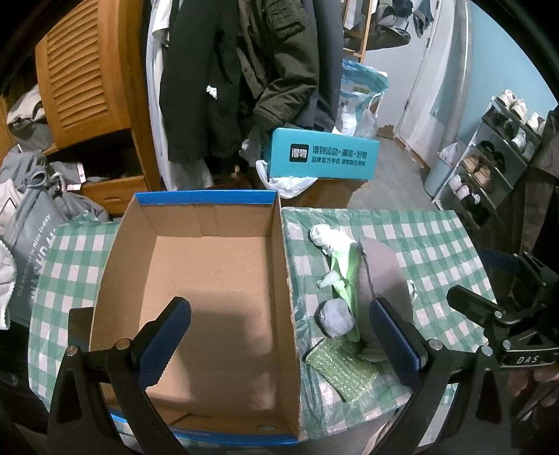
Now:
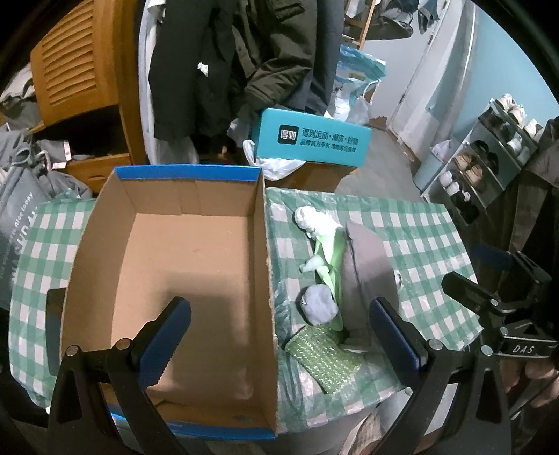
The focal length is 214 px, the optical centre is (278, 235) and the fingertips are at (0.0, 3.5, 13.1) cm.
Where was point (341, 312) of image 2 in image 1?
[357, 324]
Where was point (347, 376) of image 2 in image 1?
[365, 385]
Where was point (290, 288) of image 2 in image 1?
[309, 303]
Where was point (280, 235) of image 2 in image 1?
[297, 254]
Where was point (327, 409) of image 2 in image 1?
[346, 416]
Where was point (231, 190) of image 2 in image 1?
[249, 213]
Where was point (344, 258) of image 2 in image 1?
[359, 272]
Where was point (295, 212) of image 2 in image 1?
[311, 230]
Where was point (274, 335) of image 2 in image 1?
[296, 348]
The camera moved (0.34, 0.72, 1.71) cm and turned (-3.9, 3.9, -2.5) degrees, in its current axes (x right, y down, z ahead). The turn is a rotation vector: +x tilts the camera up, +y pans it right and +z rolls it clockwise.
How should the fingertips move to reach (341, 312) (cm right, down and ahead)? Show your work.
Match in image 1: (357, 324)
Lens distortion: too large to triangulate
Depth ≈ 28.4 cm
Right of the camera ≈ 9.0 cm
Down from the camera ≈ 10.9 cm
Offset = (right, down, depth) − fingertips = (9.0, 10.9, 28.4) − (0.0, 3.5, 13.1) = (9.0, 7.4, 15.3) cm
Between the fingers? no
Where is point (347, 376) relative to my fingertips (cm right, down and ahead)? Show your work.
Match in image 1: (365, 385)
Lens distortion: too large to triangulate
Depth ≈ 23.7 cm
Right of the camera ≈ 9.5 cm
Down from the camera ≈ 19.3 cm
Offset = (right, down, depth) − fingertips = (9.5, 19.3, 23.7) − (0.0, 3.5, 13.1) = (9.5, 15.8, 10.6) cm
Between the fingers? no
